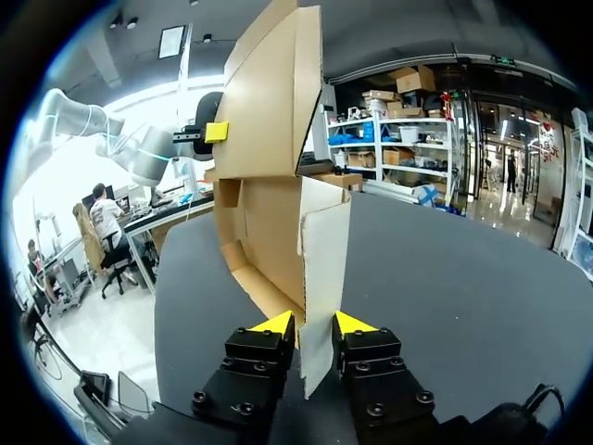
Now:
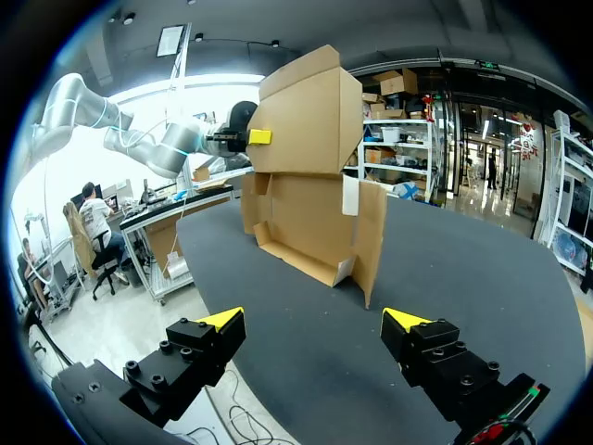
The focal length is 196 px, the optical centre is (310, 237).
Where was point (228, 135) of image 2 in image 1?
[190, 135]
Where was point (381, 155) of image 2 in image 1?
[399, 156]
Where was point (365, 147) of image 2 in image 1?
[383, 148]
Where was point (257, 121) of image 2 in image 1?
[220, 114]
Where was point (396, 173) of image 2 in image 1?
[415, 175]
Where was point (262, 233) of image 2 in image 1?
[234, 255]
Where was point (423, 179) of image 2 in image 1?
[444, 181]
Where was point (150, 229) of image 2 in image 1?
[156, 232]
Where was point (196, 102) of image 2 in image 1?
hidden
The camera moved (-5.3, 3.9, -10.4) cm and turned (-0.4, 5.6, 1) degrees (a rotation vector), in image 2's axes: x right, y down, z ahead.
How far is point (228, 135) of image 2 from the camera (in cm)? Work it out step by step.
In image 1: (190, 135)
Lens distortion: too large to triangulate
Estimated depth ~ 31.7 cm
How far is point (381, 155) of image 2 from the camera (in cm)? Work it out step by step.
In image 1: (399, 156)
Lens distortion: too large to triangulate
Estimated depth ~ 265.8 cm
